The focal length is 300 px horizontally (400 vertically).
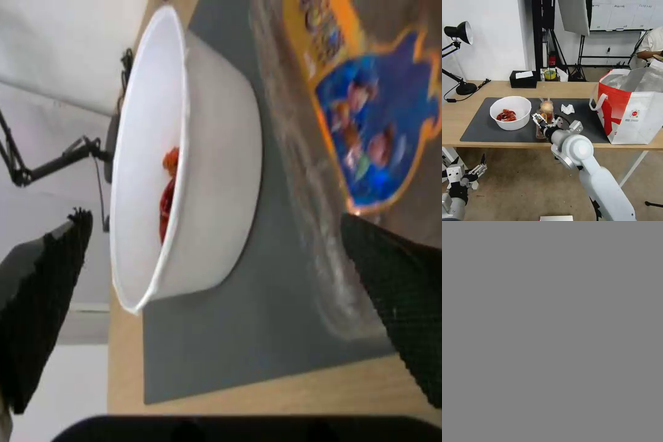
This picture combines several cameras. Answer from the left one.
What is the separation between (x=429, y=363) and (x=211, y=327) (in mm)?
251

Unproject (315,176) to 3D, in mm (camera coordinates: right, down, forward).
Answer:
(68, -25, 226)

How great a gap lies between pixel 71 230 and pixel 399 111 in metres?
0.183

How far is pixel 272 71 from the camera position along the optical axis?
0.271 meters

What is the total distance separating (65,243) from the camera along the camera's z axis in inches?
3.96

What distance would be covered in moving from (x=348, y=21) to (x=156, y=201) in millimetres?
286

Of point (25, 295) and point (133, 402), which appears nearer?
point (25, 295)

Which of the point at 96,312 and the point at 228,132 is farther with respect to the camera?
the point at 96,312

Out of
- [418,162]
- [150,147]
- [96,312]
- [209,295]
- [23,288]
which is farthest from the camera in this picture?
[96,312]

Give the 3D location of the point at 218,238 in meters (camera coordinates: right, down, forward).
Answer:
(-0.002, 0.011, 0.260)

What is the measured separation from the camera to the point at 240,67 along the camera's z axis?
1.077 ft

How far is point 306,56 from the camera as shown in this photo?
0.780 ft

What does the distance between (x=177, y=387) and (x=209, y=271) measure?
0.156m

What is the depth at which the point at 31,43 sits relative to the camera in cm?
74.0

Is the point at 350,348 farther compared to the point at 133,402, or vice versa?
the point at 133,402

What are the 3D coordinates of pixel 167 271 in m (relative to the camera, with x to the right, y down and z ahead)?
(-0.045, 0.032, 0.246)

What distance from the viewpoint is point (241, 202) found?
0.261 metres

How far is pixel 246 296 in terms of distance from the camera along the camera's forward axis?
27.8 cm

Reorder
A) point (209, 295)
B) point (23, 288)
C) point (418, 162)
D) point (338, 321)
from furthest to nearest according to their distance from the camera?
point (209, 295) > point (338, 321) > point (418, 162) > point (23, 288)

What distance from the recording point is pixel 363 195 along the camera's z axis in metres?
0.194

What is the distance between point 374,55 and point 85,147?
71.2cm

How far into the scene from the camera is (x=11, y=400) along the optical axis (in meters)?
0.072

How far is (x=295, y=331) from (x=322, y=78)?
14.2 cm
